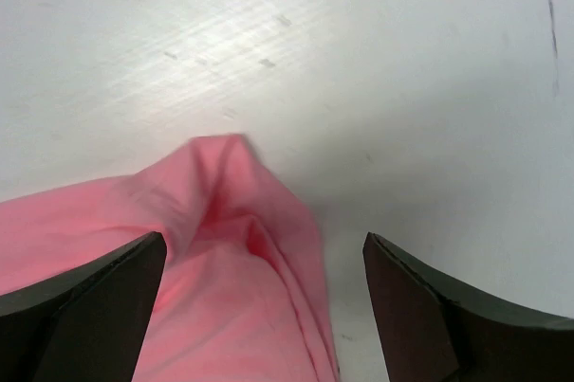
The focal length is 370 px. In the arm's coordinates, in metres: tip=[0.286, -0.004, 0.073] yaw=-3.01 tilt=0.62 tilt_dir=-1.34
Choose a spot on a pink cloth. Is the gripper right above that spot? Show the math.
Pink cloth: pixel (237, 349)
Where the gripper would land: (276, 200)
Error right in the image ≈ -0.025 m
Error up in the image ≈ -0.102 m
Image right, in the arm's axes = (cos(yaw), sin(yaw)) = (cos(-3.01), sin(-3.01)) = (-0.991, -0.131)
Image up, in the arm's axes = (-sin(yaw), cos(yaw)) = (0.131, -0.991)
Move = error right * image right + error up * image up = -0.025 * (-0.991, -0.131) + (-0.102) * (0.131, -0.991) = (0.011, 0.104) m
New position = tip + move = (0.286, -0.004) + (0.011, 0.104) = (0.297, 0.100) m
Length of the move = sqrt(0.011^2 + 0.104^2) = 0.105 m
Lined up (within 0.02 m)? 0.105 >= 0.02, so no
